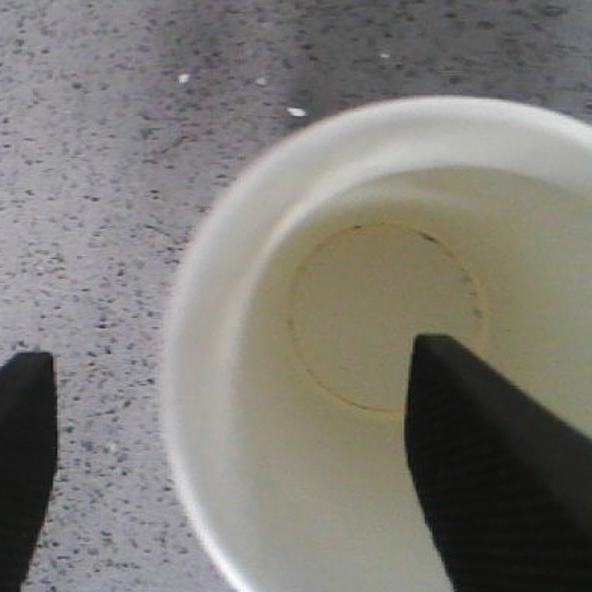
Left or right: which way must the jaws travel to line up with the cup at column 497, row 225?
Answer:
right
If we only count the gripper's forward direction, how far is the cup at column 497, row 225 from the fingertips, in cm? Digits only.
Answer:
5.7
